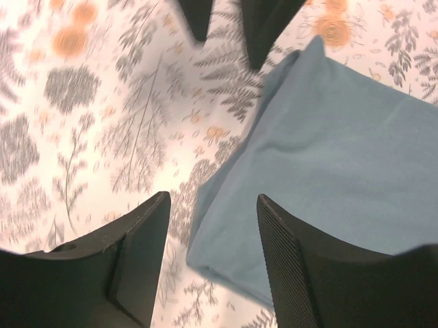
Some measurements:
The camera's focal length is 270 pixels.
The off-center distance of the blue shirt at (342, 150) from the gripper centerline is 13.4 cm to the right.
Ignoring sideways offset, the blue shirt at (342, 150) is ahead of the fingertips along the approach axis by 10.8 cm.
